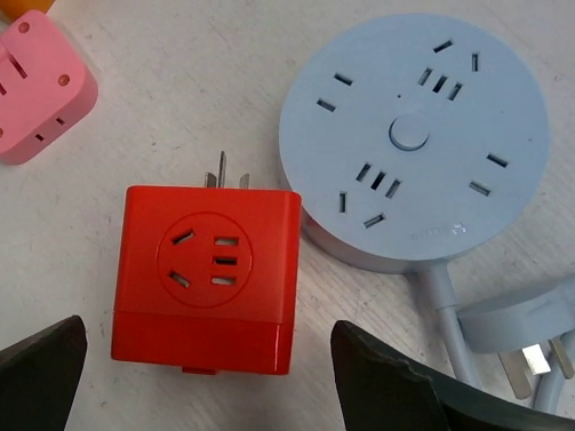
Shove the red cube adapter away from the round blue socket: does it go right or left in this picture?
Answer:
left
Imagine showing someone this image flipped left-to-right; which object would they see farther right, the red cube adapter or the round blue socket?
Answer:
the red cube adapter
